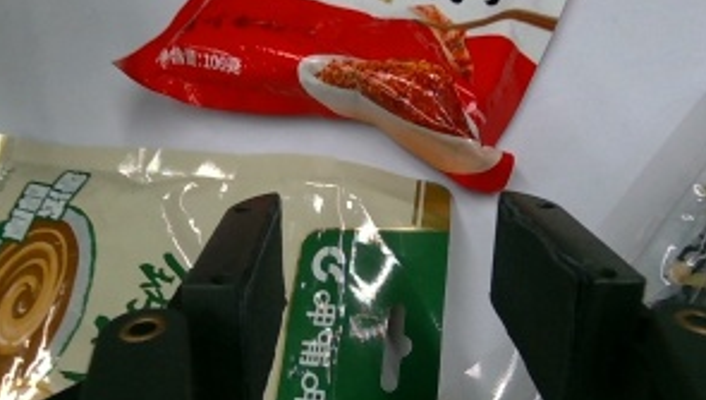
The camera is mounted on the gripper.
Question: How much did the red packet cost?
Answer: The photo doesn't show what it cost, so I can't tell.

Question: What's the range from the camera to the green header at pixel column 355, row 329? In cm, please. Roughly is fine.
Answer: 15 centimeters.

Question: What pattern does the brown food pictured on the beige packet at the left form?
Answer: a swirl

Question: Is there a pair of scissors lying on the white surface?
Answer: No, there are no scissors.

